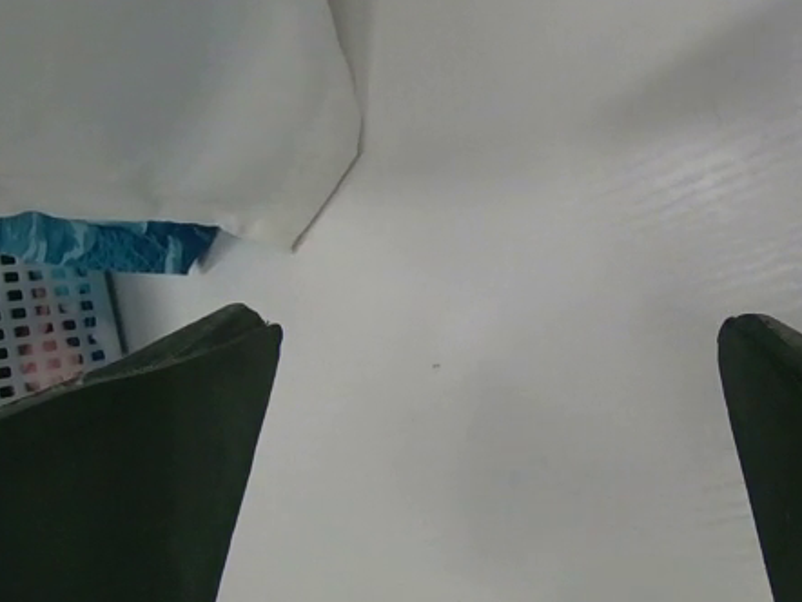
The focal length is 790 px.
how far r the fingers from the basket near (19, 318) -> I'd put it at 38.6 centimetres.
